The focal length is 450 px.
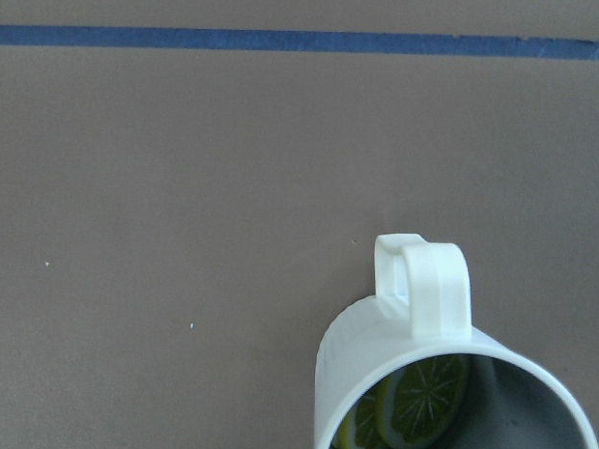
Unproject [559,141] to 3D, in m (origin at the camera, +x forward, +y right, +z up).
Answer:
(0.219, 0.127, 0.041)

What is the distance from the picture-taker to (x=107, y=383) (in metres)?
0.23

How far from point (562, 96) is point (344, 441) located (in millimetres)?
192

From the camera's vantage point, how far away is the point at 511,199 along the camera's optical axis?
221mm

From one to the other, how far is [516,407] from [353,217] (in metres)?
0.11

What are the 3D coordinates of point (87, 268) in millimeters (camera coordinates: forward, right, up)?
(225, -106, -22)

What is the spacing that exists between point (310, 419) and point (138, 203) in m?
0.14

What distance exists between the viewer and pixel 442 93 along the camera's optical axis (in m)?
0.22

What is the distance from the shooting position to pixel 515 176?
22.0cm

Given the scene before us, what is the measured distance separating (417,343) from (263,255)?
0.346 feet

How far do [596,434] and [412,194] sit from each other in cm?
15.3

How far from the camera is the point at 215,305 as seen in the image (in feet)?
0.74

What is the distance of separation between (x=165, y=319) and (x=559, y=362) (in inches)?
7.81

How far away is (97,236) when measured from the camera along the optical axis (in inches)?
8.85

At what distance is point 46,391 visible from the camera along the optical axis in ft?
0.75

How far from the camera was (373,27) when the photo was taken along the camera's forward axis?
219mm

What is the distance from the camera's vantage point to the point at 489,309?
22.3 centimetres

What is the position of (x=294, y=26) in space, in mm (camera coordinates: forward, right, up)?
(220, -3, 97)
